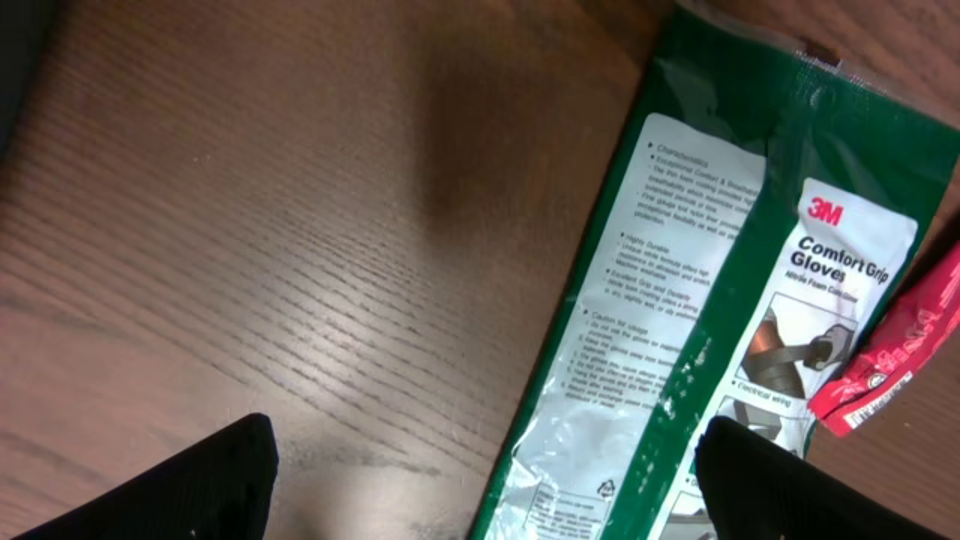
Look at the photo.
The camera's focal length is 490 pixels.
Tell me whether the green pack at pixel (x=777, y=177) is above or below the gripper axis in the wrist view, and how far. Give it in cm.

2.2 cm up.

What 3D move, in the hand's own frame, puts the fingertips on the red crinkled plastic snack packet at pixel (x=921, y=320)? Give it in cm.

18.3 cm right, 3.5 cm down, 10.1 cm forward.

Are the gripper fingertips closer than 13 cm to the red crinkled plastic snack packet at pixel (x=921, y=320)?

No.

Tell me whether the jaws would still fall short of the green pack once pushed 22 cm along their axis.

No.

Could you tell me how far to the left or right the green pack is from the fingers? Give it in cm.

11.5 cm right.

